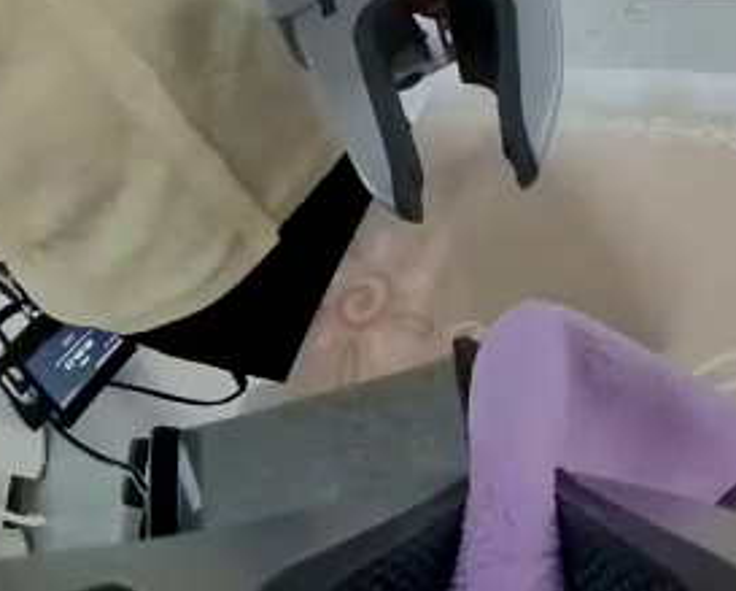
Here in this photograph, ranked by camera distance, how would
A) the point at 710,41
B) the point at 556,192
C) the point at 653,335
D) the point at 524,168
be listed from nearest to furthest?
the point at 524,168
the point at 653,335
the point at 556,192
the point at 710,41

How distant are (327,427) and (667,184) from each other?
21.1cm

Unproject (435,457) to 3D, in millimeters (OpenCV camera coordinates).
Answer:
(22, 59, 144)

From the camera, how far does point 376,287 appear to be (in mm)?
277

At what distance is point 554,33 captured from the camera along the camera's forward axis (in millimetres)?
123

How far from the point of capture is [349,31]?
148 mm

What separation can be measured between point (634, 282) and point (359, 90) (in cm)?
15.4

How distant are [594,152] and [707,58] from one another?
1.362 meters

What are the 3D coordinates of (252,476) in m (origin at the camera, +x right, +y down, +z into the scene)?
(-0.058, 0.084, 0.195)

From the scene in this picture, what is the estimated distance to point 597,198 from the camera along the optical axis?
0.200 meters

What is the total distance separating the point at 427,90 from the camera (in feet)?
1.075

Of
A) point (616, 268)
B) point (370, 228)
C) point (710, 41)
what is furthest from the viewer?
point (710, 41)

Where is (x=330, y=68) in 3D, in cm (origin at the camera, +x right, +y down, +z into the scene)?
(-1.9, -8.6, 15.1)

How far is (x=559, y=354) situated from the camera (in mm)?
107

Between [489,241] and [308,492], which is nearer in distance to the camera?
[308,492]

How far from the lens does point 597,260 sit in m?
0.188

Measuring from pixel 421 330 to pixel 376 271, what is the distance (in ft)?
0.198

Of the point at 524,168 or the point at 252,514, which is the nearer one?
the point at 524,168

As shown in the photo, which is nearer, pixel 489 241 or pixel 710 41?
pixel 489 241

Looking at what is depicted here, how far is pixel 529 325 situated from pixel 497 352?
0.013 metres

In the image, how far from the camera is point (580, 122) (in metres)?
0.224

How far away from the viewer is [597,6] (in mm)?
1254

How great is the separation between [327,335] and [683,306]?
0.221m
